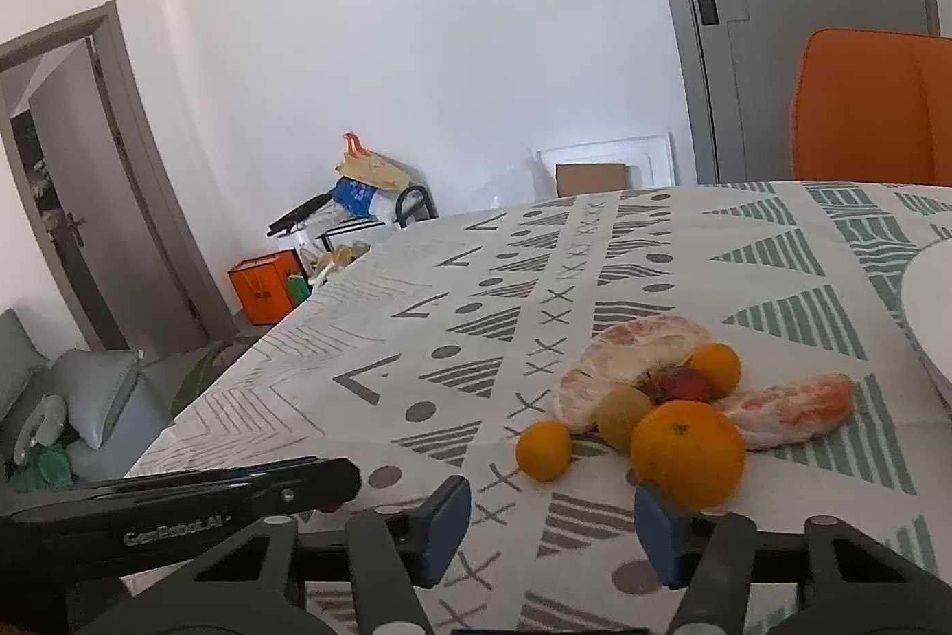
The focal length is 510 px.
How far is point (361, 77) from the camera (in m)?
1.631
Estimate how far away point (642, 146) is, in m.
1.549
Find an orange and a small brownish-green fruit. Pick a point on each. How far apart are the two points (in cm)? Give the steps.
Orange: at (686, 446), depth ≈ 17.0 cm
Small brownish-green fruit: at (625, 405), depth ≈ 21.0 cm
Difference across the image ≈ 1.9 cm
Depth difference = 21.0 − 17.0 = 4.0 cm
Total distance = √(difference across the image² + depth difference²) = √(1.9² + 4.0²) = 4.4 cm
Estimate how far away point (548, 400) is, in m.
0.254
